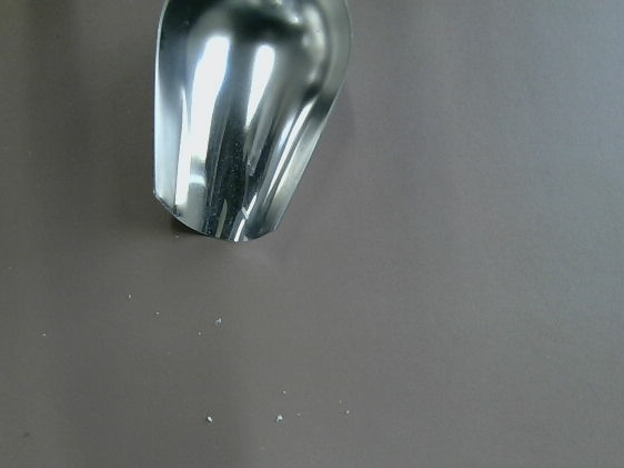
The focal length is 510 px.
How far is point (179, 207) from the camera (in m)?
0.28
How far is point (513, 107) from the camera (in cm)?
28.7
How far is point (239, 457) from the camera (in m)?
0.29
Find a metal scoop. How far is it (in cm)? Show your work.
Position in the image: (244, 123)
Edges: (153, 121), (326, 121)
Apparent size = 326 - 153 = 173 px
Physical size: about 8.9 cm
Distance from the camera = focal length * physical size / apparent size = 510 * 8.9 / 173 = 26.2 cm
